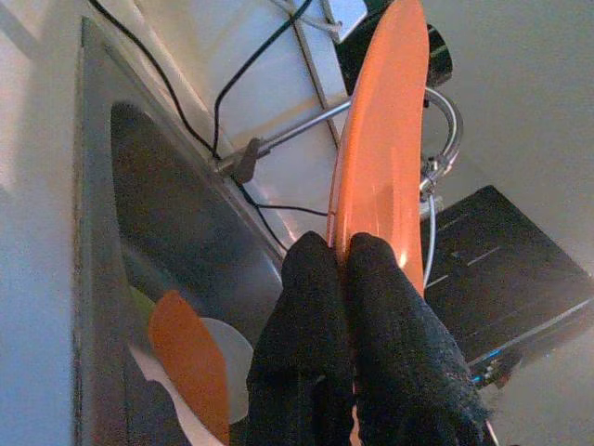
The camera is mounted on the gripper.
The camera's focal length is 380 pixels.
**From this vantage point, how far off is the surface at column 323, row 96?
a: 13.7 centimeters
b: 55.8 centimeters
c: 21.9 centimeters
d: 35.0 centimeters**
b

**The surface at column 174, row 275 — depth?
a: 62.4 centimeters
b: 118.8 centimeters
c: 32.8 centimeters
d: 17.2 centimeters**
a

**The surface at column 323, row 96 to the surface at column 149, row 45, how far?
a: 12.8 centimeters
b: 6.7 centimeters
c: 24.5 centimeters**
c

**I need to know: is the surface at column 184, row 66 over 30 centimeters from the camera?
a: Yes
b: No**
a

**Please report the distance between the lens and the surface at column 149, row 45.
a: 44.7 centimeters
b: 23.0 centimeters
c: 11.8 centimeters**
a

